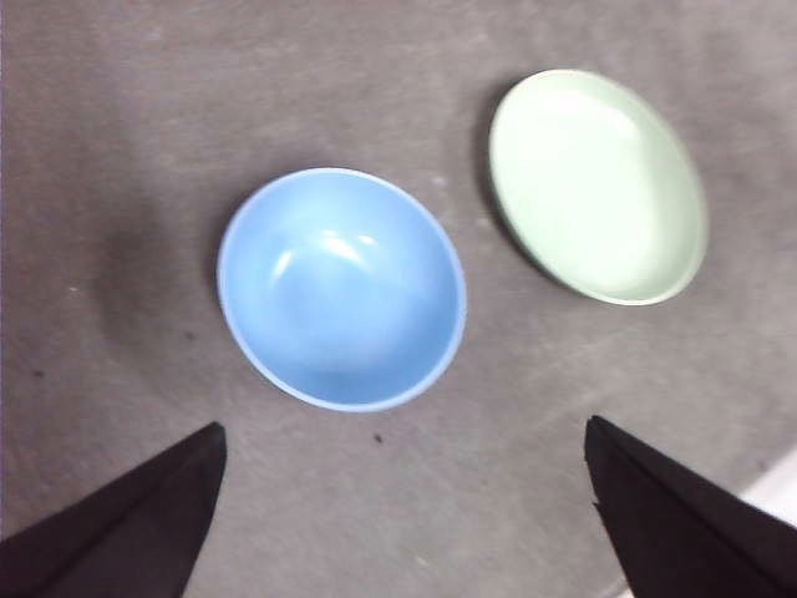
**Question:** Which side should the blue bowl at pixel (343, 287) be moved toward, right or left in this photo, to come in line with the gripper?
**Answer:** right

**Question:** is the green plate at pixel (598, 186) right of your jaws?
**Answer:** yes

**Question:** Would the gripper's fingertips be past the blue bowl at pixel (343, 287) after a 0.5 m push forward?
**Answer:** yes

**Question:** Up or down in the image: which way must the green plate at pixel (598, 186) move to reach the blue bowl at pixel (343, 287)?
**Answer:** down

**Question:** Is a 0.21 m forward movement of the gripper going to undershoot the green plate at pixel (598, 186) with the fingertips?
**Answer:** yes

